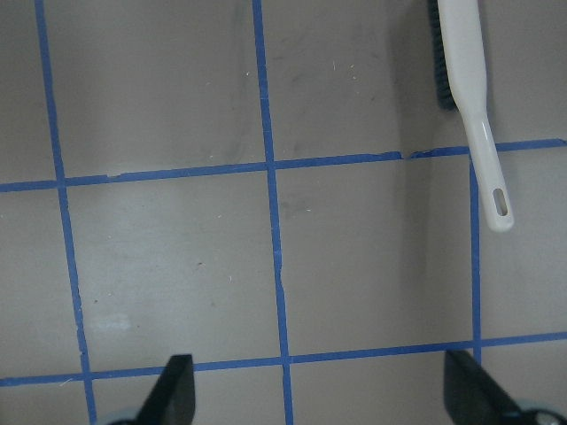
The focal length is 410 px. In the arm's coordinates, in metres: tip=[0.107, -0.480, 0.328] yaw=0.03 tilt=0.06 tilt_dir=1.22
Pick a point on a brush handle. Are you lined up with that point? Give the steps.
Brush handle: at (459, 18)
Going straight down, the gripper lands at: (291, 249)
Error right in the picture: about 0.172 m
Error up in the picture: about 0.240 m
Picture right, in the arm's axes = (cos(yaw), sin(yaw)) = (cos(0.03), sin(0.03)) = (1.000, 0.030)
Picture up, in the arm's axes = (-sin(yaw), cos(yaw)) = (-0.030, 1.000)
Move = error right * picture right + error up * picture up = 0.172 * (1.000, 0.030) + 0.240 * (-0.030, 1.000) = (0.165, 0.245) m
Goal = tip + move = (0.107, -0.480) + (0.165, 0.245) = (0.272, -0.235) m
Length of the move = sqrt(0.165^2 + 0.245^2) = 0.295 m
Lined up (within 0.02 m)? 0.295 >= 0.02, so no
